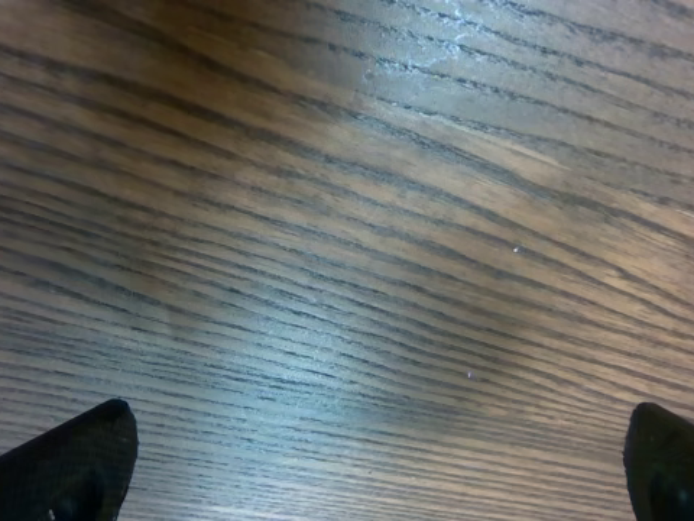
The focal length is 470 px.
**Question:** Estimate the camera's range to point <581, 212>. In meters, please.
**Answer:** 0.111 m.

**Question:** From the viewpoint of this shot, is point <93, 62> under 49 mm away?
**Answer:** No.

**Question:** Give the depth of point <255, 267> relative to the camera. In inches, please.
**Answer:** 4.3 in.

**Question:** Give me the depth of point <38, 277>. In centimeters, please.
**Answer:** 10.6 cm.

